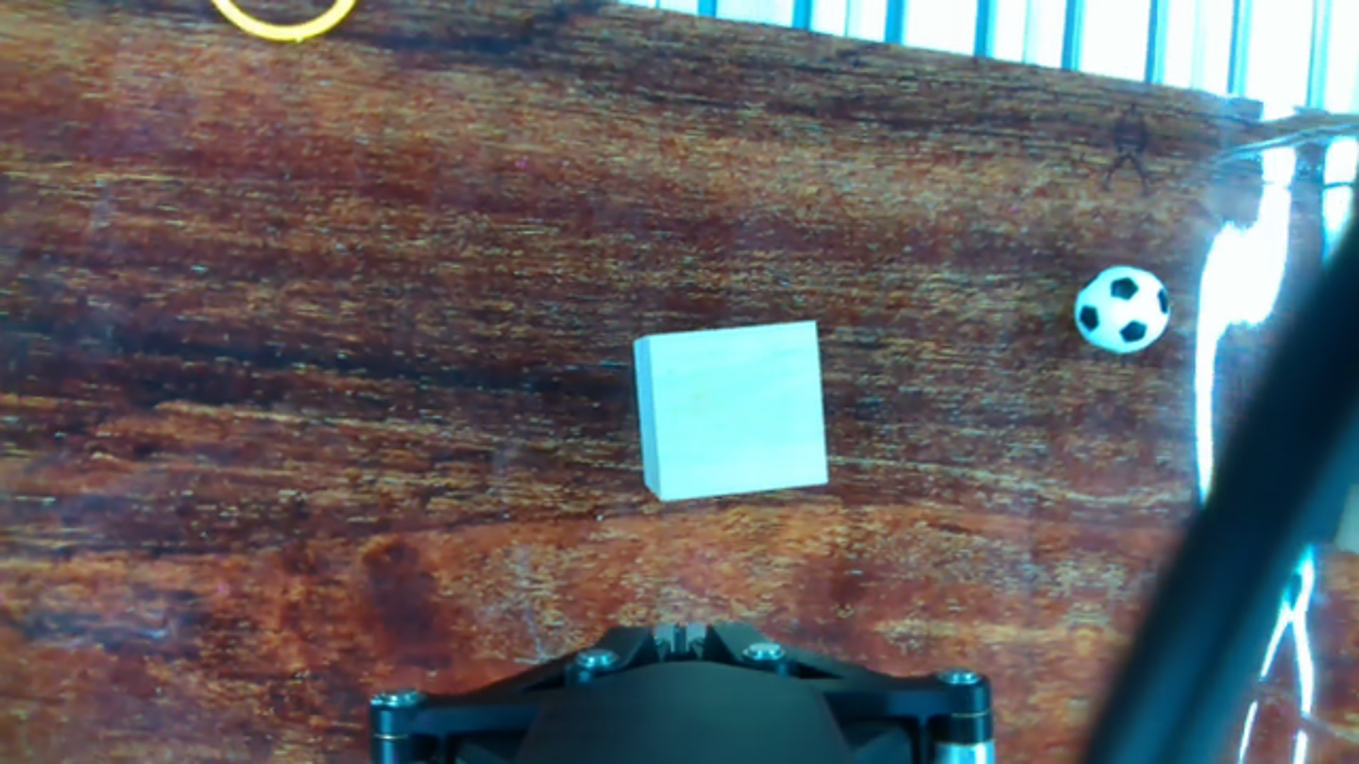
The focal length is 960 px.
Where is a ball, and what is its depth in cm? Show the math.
Location: (1122, 308)
Edges: (1121, 266), (1121, 353)
Span in pixels = 353 - 266 = 87 px
Physical span ≈ 3.6 cm
Depth = focal length * physical span / span in pixels = 960 * 3.6 / 87 = 39.7 cm
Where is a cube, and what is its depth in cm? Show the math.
Location: (731, 410)
Edges: (724, 330), (738, 493)
Span in pixels = sqrt((738 - 724)^2 + (493 - 330)^2) = 164 px
Physical span ≈ 5.8 cm
Depth = focal length * physical span / span in pixels = 960 * 5.8 / 164 = 34.0 cm
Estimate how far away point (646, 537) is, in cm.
39.6
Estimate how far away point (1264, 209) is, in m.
0.433
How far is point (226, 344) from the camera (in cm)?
37.1
